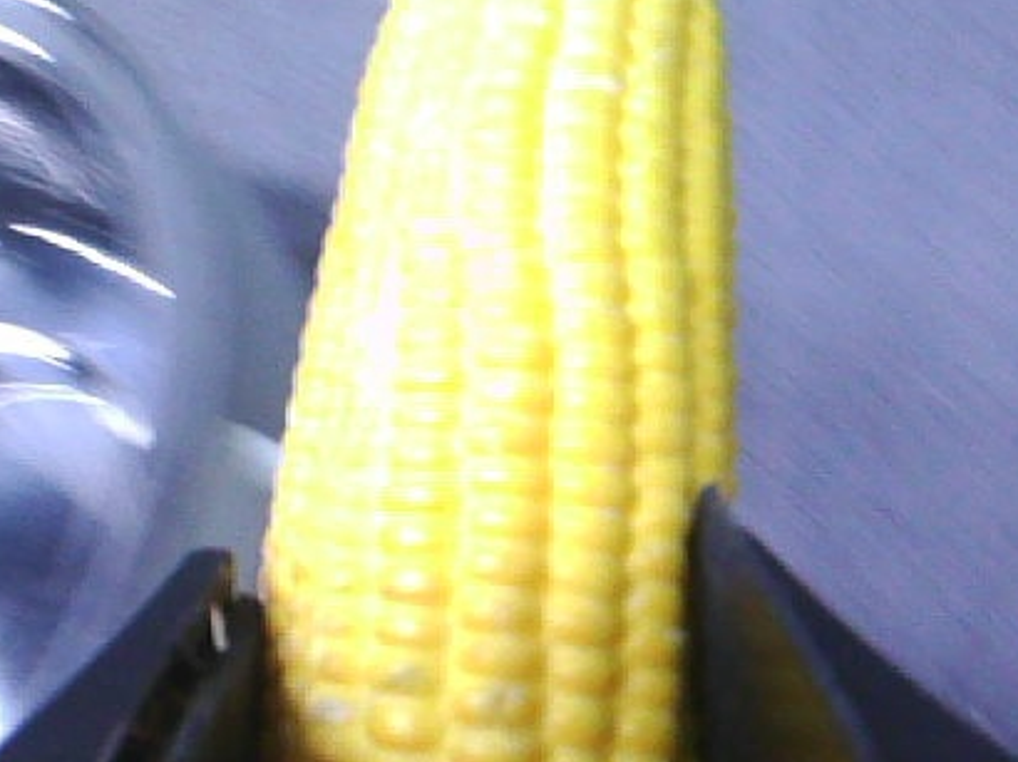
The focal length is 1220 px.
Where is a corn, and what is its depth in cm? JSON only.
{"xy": [512, 425], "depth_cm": 9.7}
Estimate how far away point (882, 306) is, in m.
0.349
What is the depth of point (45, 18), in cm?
26.7
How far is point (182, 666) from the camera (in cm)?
8.9
